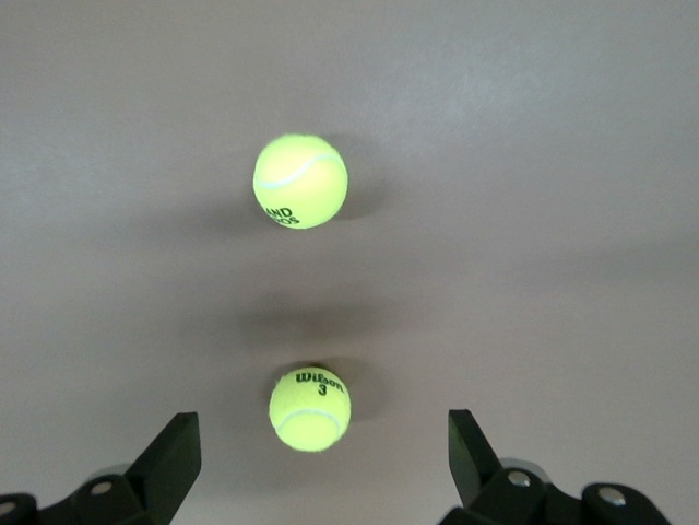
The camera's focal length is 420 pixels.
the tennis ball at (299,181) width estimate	6cm
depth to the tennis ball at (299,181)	27cm
